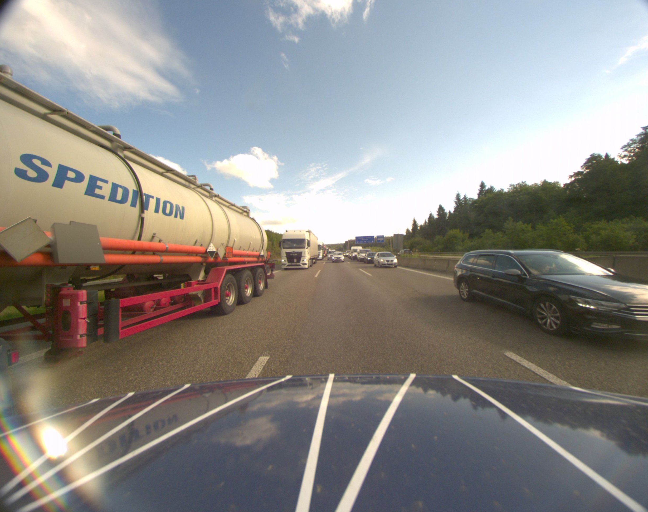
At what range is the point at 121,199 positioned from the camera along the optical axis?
3.56 meters

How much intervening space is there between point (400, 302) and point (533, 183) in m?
91.1

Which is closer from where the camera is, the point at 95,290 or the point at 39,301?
the point at 39,301

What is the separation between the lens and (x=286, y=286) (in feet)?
40.5

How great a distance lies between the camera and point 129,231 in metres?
3.64

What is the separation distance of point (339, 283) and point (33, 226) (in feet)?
36.5

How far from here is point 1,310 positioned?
10.0 feet

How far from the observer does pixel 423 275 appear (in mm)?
15045

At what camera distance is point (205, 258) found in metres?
5.30

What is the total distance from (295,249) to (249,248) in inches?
552

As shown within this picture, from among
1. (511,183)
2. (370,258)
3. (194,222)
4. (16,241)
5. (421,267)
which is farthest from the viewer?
(511,183)

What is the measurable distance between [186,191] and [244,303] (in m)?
3.43

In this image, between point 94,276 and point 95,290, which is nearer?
point 94,276

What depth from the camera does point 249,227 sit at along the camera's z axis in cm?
898

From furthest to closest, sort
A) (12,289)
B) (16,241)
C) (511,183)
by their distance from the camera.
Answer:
(511,183) > (12,289) > (16,241)

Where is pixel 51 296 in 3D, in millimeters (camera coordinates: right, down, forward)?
(-3324, 492, 3065)

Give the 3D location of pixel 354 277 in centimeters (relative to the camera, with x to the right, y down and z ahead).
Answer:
(200, 137, 1535)

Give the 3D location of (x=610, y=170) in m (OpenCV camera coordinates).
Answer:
(66.54, -19.80, 52.99)

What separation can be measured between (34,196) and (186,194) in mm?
3427

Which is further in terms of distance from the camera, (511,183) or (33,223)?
(511,183)

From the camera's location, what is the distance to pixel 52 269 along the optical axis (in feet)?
8.44

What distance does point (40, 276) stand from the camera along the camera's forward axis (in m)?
2.54

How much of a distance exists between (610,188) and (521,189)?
1891 cm
